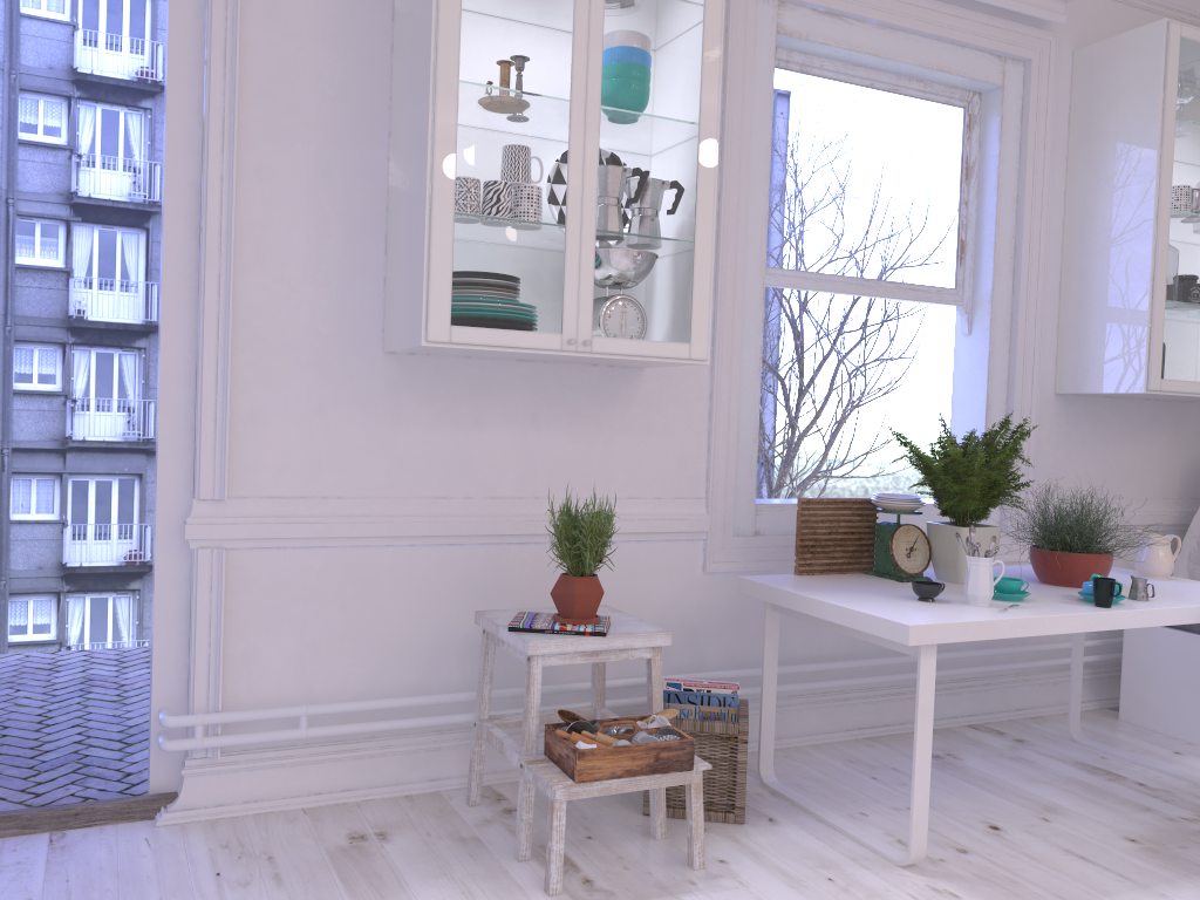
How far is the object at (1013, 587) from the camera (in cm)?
287.2
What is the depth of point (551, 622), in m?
2.667
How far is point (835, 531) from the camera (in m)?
3.210
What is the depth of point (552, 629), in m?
2.664
